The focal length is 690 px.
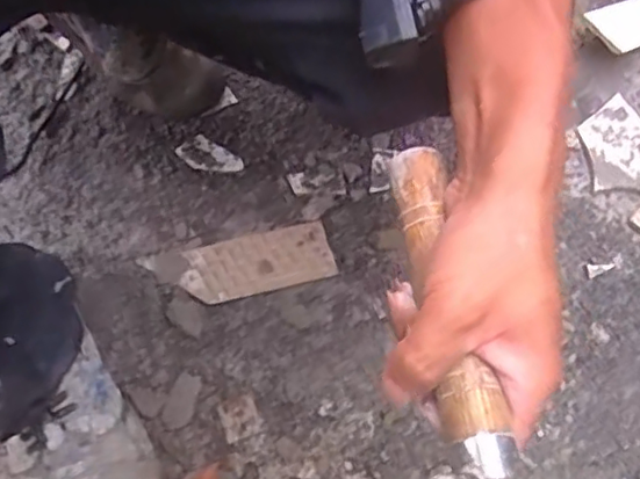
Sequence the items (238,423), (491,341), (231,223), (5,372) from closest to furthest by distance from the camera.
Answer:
1. (491,341)
2. (5,372)
3. (238,423)
4. (231,223)

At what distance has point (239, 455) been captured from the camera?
0.590m

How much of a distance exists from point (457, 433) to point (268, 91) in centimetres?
50.4

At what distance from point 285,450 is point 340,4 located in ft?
1.206

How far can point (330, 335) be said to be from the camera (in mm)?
625

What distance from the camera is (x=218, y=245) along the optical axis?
653 millimetres

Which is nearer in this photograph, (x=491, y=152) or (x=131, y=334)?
(x=491, y=152)

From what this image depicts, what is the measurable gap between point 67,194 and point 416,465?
411mm

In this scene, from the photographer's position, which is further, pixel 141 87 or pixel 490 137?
pixel 141 87

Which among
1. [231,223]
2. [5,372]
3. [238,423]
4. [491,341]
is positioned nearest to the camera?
[491,341]

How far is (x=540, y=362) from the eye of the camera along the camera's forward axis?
0.293m

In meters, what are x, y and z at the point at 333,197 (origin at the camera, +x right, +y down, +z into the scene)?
(0.014, -0.041, 0.674)

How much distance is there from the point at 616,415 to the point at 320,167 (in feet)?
1.160

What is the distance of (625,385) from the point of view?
615 mm

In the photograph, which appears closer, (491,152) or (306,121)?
(491,152)

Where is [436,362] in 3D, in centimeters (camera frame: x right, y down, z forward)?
(4.9, 5.2, 29.3)

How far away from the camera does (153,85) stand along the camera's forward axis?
67.7 centimetres

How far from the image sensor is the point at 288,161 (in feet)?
2.283

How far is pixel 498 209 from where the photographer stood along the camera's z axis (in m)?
0.291

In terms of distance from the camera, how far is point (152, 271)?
638 millimetres

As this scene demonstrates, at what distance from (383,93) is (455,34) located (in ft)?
0.291

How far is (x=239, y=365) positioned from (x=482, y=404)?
1.165 ft

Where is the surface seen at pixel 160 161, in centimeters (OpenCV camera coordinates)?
(-15.6, -7.7, 68.1)
